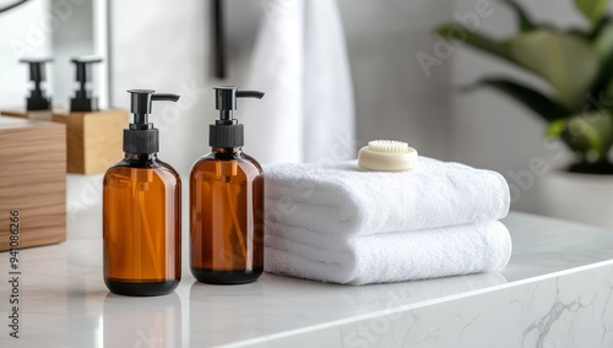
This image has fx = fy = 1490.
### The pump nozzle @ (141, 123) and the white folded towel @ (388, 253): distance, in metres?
Roughly 0.280 m in a straight line.

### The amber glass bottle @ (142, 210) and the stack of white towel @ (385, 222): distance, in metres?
Roughly 0.243 m in a straight line.

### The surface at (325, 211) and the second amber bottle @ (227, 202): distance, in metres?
Roughly 0.100 m in a straight line.

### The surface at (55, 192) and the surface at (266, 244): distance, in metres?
Roughly 0.285 m in a straight line.

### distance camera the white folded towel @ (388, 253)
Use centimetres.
It's about 150.6 cm away.

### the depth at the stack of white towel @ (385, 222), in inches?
The depth is 58.9 in.

